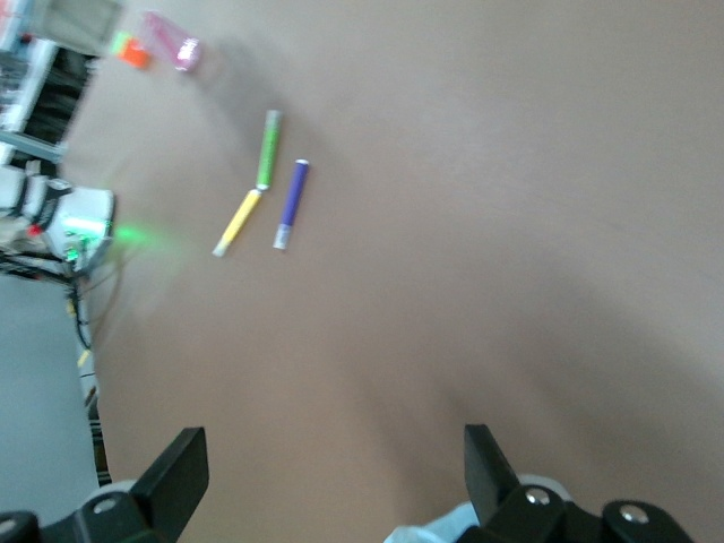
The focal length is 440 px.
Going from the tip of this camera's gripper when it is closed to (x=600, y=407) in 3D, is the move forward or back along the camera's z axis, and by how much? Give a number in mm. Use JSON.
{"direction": "forward", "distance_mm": 182}

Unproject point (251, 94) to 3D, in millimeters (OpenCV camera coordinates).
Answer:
(-202, -321, 781)

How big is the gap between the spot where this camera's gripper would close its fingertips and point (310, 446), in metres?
0.40

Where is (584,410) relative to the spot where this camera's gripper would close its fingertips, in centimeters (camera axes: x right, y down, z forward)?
(18.9, 5.1, 18.8)

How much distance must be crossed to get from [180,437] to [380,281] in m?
0.39

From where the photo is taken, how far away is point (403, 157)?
1.722ft

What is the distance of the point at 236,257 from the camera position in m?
0.71

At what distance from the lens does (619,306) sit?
0.35 m

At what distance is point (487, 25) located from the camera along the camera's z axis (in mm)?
484

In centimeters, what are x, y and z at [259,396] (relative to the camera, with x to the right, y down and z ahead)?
(-14.7, 17.3, 61.2)

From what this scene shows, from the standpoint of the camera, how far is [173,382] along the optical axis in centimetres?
76.8

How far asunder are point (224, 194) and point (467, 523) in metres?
0.64

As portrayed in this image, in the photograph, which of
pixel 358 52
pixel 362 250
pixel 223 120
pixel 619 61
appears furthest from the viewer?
pixel 223 120

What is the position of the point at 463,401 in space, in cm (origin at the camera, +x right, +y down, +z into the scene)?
(9.5, 12.3, 41.9)

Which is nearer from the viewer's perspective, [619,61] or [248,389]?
[619,61]

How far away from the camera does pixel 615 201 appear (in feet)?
1.20

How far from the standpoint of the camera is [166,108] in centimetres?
101.9

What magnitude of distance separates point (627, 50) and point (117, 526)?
47.8 centimetres

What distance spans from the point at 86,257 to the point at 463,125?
1018 mm

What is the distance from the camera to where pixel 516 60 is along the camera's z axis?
0.45 meters

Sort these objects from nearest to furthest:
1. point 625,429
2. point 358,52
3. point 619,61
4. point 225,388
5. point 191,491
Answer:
point 191,491, point 625,429, point 619,61, point 358,52, point 225,388

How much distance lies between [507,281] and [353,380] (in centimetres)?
21.2

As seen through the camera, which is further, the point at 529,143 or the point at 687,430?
the point at 529,143

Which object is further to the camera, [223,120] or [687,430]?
[223,120]

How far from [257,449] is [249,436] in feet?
0.08

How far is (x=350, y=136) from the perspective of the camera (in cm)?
59.3

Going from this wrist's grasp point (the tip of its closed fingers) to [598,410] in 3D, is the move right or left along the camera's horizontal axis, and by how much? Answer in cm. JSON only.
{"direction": "right", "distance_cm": 19.7}
